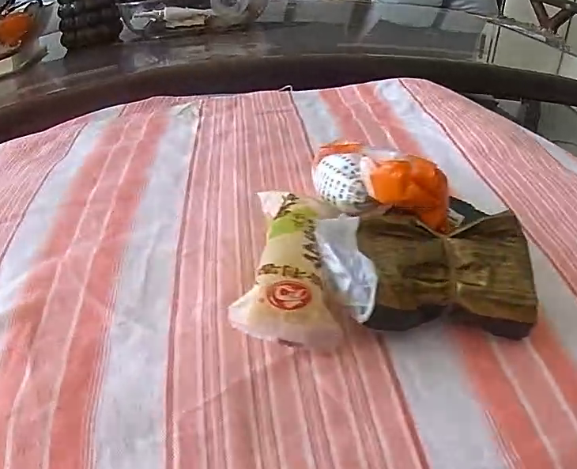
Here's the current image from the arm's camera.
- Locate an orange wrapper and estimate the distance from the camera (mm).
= (410, 185), 203 mm
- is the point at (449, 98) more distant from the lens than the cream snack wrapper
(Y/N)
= Y
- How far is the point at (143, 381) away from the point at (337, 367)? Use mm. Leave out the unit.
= 73
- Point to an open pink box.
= not visible
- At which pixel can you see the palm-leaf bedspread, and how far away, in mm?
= no palm-leaf bedspread in this image
